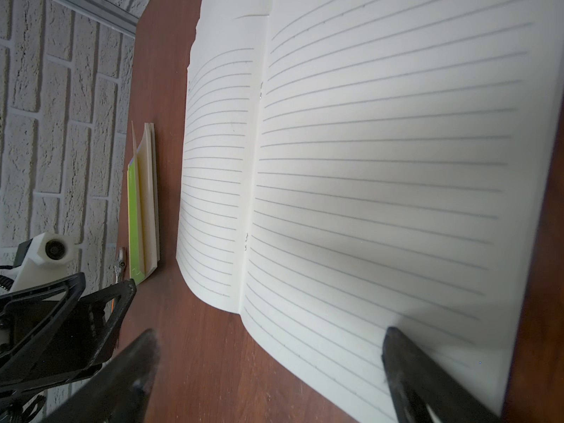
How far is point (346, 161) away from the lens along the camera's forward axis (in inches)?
4.55

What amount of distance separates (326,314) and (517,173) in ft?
0.30

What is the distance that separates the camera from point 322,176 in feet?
0.41

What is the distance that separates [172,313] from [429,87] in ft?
1.02

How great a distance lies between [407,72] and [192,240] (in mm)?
199

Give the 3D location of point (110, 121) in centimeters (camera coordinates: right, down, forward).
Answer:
(-41.7, -20.4, 55.9)

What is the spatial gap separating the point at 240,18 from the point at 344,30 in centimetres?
9.8

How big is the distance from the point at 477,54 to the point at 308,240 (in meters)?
0.10

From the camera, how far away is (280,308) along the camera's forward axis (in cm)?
14.8

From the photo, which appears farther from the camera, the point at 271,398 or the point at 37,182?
the point at 37,182

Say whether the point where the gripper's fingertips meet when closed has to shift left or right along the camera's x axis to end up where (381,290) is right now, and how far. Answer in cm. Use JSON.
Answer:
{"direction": "right", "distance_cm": 4.6}

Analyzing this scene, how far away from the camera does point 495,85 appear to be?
79 millimetres

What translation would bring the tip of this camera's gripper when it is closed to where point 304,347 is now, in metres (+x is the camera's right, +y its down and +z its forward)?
(0.015, 0.021, 0.039)

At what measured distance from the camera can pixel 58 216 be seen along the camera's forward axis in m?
0.51

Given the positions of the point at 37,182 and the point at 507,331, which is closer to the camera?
the point at 507,331

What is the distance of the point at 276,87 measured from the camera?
0.493 ft

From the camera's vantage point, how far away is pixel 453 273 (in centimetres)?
8.8

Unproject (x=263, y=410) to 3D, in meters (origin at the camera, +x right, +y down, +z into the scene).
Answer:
(-0.013, 0.125, 0.160)

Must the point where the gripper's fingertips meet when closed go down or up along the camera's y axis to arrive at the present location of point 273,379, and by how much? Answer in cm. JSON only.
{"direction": "down", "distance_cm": 5.2}

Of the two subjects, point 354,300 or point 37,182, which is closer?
point 354,300

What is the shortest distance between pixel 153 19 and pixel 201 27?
0.28 metres

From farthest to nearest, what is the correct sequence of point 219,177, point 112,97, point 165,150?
1. point 112,97
2. point 165,150
3. point 219,177

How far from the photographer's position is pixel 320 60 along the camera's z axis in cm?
12.4

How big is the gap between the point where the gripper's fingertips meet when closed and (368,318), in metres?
0.04

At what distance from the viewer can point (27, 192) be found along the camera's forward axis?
18.54 inches

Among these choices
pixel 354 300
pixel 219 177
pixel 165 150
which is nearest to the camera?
pixel 354 300

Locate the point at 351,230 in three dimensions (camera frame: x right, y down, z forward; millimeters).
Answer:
(33, 8, 115)
